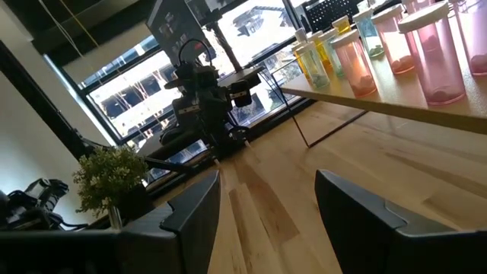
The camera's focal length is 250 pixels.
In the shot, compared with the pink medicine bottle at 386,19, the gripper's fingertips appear lower.
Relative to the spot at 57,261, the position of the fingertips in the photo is higher.
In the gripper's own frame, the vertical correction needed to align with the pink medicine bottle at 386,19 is 79 mm up.
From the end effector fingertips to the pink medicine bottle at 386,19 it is 214 mm.
